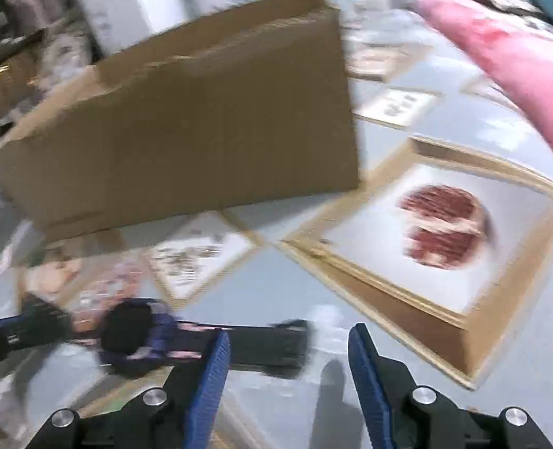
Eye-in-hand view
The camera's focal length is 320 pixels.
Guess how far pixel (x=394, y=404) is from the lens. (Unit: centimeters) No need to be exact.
7 centimeters
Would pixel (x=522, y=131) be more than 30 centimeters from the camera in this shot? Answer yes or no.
No
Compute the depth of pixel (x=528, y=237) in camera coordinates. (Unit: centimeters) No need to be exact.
13 centimeters
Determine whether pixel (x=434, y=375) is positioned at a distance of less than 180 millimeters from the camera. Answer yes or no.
Yes
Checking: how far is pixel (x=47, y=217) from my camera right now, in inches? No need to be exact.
10 inches
